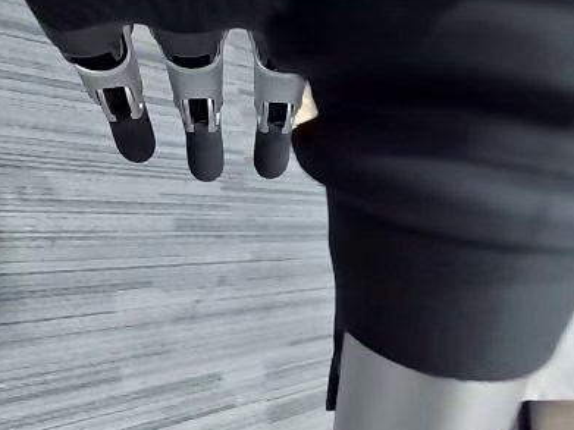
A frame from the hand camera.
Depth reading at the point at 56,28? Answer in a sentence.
In camera coordinates, the point at 56,28 has a depth of 93 millimeters.
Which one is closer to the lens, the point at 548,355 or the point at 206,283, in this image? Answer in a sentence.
Between the point at 548,355 and the point at 206,283, the lens is nearest to the point at 548,355.
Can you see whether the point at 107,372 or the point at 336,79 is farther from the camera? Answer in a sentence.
Ranking the point at 107,372 and the point at 336,79 by depth, the farther comes out as the point at 107,372.
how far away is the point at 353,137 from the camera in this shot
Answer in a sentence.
From the viewpoint of this photo, the point at 353,137 is 64 millimeters away.
